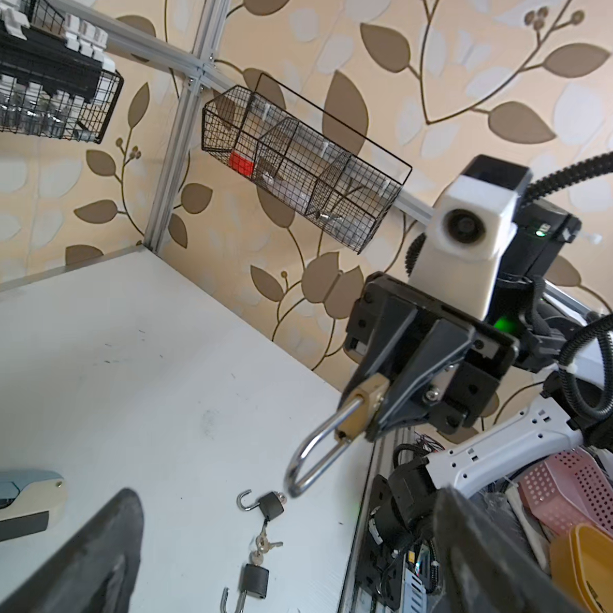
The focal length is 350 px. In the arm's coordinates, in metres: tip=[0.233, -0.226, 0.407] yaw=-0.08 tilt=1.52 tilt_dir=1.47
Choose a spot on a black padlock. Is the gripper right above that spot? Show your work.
Black padlock: at (256, 574)
Going straight down, the gripper lands: below the image
Error right in the image ≈ 0.128 m
Error up in the image ≈ 0.169 m
Image right, in the arm's axes = (cos(yaw), sin(yaw)) = (cos(-0.08), sin(-0.08)) = (0.997, -0.080)
Image up, in the arm's axes = (-sin(yaw), cos(yaw)) = (0.080, 0.997)
Move = error right * image right + error up * image up = 0.128 * (0.997, -0.080) + 0.169 * (0.080, 0.997) = (0.141, 0.158) m
Target = tip + move = (0.233, -0.226) + (0.141, 0.158) = (0.374, -0.068) m
Length of the move = sqrt(0.141^2 + 0.158^2) = 0.212 m
Lined up (within 0.02 m)? 0.212 >= 0.02, so no
